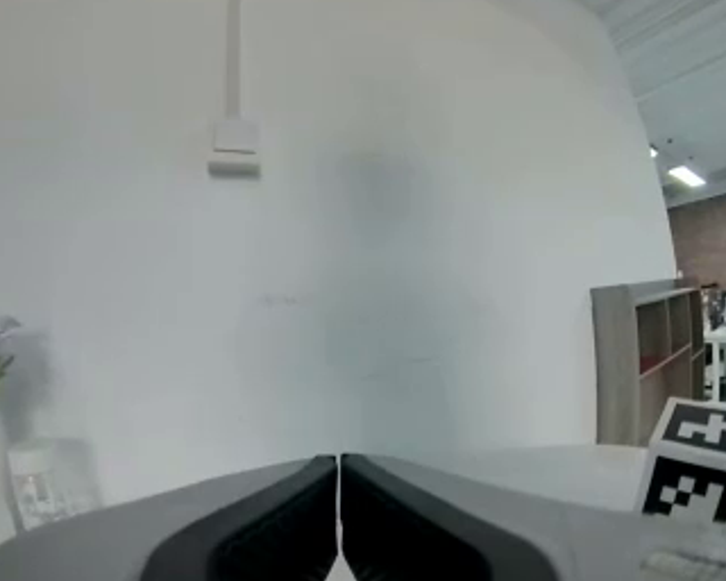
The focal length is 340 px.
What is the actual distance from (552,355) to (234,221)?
842 millimetres

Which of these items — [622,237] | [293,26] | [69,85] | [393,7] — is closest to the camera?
[69,85]

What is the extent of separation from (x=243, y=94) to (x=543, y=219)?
0.815 meters

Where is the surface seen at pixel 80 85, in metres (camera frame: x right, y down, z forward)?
(-0.489, -0.363, 0.432)

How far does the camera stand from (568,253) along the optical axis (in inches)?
36.88

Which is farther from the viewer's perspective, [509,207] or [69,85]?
[509,207]

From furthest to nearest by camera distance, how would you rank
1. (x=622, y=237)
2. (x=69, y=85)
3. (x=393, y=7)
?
1. (x=622, y=237)
2. (x=393, y=7)
3. (x=69, y=85)

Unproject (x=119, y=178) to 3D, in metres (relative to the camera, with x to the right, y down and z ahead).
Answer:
(-0.392, -0.183, 0.462)

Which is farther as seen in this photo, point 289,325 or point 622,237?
point 622,237

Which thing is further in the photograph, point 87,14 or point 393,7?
point 393,7

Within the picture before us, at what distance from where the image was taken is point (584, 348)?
93.4 cm

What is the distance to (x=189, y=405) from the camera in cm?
48.2

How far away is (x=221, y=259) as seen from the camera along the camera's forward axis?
526 mm

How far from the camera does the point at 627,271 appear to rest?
111.6 cm

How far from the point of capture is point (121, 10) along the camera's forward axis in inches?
18.22

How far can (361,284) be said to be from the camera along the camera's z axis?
2.066ft

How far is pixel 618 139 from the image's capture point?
1.244 m

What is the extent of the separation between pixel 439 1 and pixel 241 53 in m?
0.675

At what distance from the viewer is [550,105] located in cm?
100.9

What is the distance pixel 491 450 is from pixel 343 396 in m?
0.405

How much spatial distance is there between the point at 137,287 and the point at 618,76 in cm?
225.8

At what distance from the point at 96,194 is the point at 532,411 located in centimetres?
103.6

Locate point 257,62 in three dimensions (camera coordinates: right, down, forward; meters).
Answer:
(-0.202, -0.450, 0.579)
